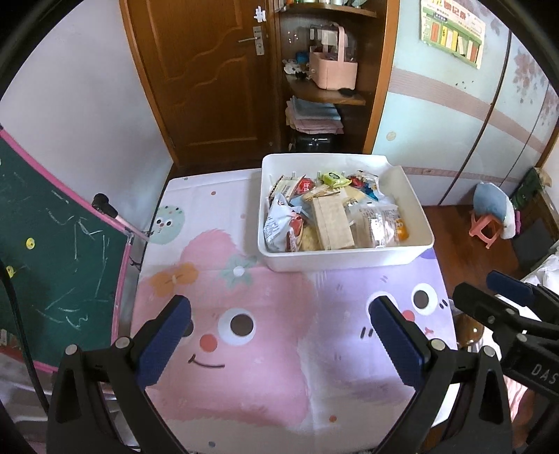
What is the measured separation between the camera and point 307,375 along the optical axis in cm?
29.9

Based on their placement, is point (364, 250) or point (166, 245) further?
point (166, 245)

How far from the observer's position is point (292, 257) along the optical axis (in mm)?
331

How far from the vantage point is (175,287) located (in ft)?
1.290

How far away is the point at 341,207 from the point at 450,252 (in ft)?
4.282

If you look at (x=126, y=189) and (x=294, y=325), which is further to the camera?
(x=126, y=189)

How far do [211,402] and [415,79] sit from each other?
1.182 metres

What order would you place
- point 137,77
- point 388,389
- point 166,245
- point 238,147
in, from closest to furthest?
1. point 388,389
2. point 166,245
3. point 137,77
4. point 238,147

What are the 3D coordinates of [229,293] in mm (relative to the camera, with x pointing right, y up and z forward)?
(-91, -105, 384)

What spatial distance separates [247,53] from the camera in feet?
2.940

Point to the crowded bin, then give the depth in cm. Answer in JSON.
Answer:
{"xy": [349, 260], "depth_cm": 35.5}

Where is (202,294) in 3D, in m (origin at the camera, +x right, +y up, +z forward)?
(-0.145, -0.110, 0.385)

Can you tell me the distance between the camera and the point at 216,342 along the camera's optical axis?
336 mm

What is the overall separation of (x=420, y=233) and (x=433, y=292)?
0.128 m

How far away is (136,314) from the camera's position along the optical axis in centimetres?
36.1

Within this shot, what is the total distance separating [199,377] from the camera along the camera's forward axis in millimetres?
301

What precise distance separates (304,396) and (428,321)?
273 mm

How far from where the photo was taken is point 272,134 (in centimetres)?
142.7
